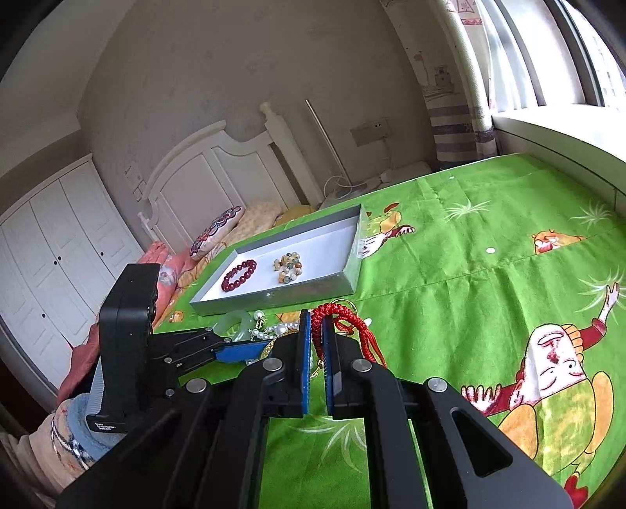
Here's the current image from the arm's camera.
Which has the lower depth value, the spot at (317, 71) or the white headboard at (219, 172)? Between the spot at (317, 71) and the white headboard at (219, 172), the one more in the foreground is the spot at (317, 71).
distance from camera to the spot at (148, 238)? The distance from the camera to the spot at (148, 238) is 74.2 in.
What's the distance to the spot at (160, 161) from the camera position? Judging by eye, the spot at (160, 161) is 53.0 in from the camera.
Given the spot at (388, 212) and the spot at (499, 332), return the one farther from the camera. Of the pair the spot at (388, 212) and the spot at (499, 332), the one farther out is the spot at (388, 212).
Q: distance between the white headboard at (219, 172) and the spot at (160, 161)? The white headboard at (219, 172) and the spot at (160, 161) are 23.3 in apart.
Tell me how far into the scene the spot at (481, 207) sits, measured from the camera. The spot at (481, 207) has a depth from the camera of 10.0 in.
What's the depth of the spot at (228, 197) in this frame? The camera sees the spot at (228, 197) at a depth of 52.4 in.
